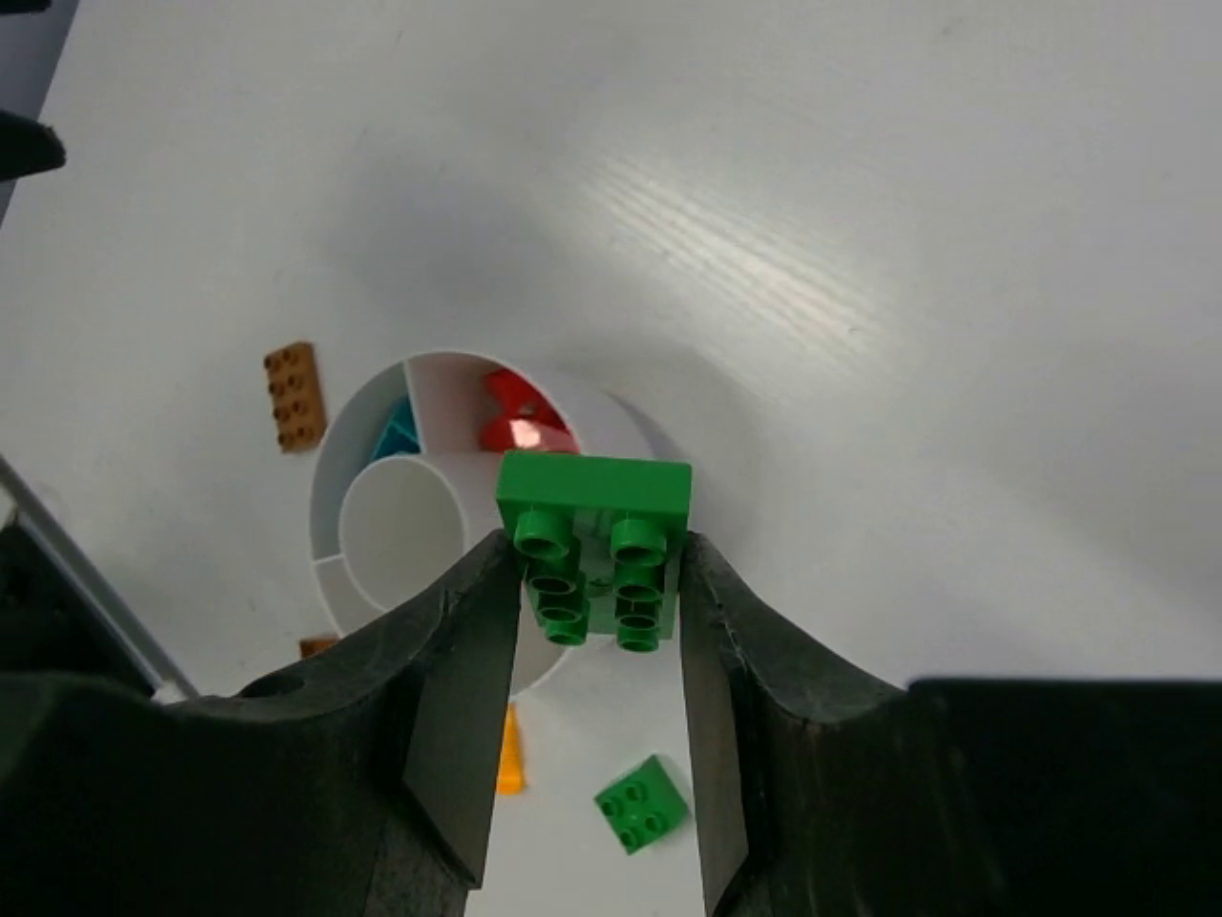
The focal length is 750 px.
the round white plastic dish at pixel (392, 520) depth from viewpoint	301 mm
breadth of the green lego at pixel (642, 803)	36 mm
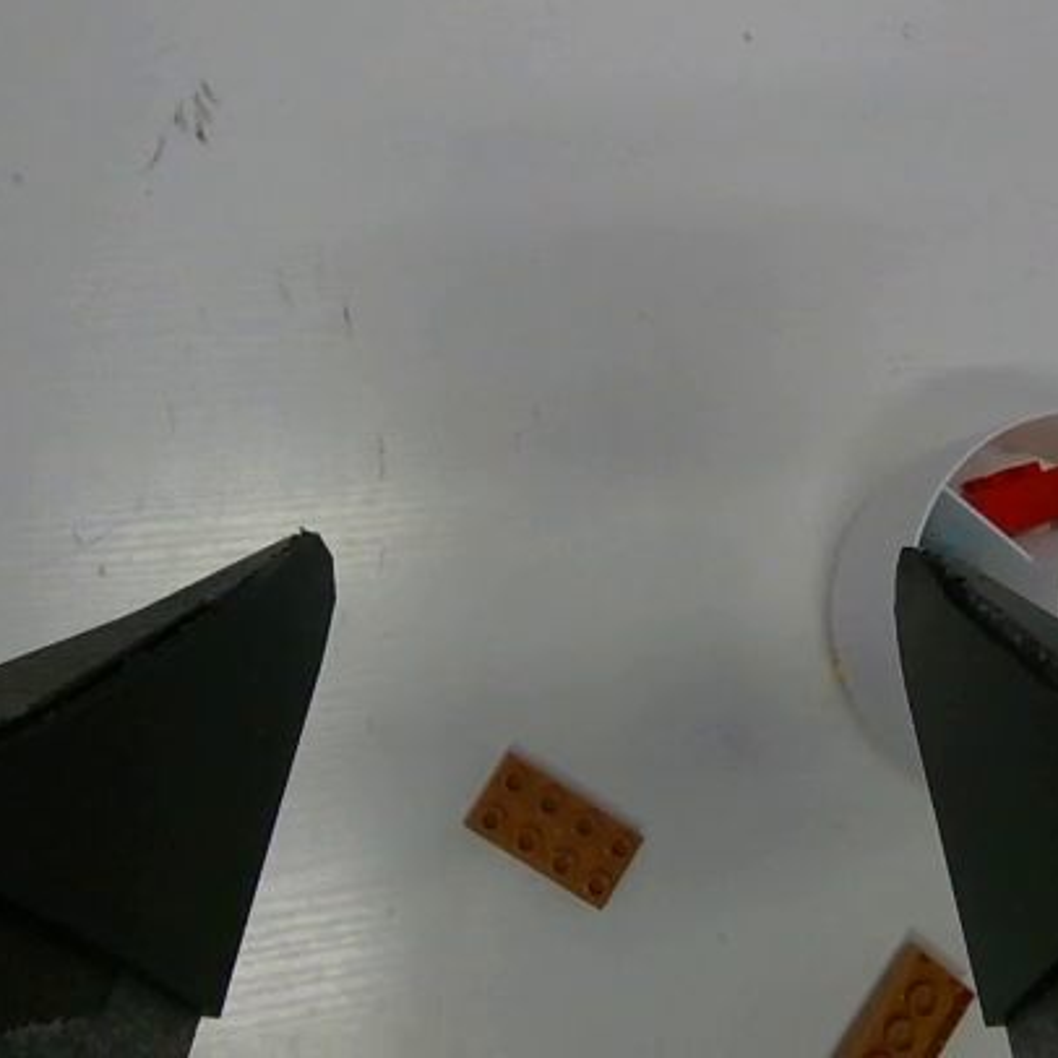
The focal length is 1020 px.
the brown-orange lego at pixel (525, 811) depth from viewpoint	392 mm
breadth of the brown-orange lego at pixel (525, 811)	32 mm
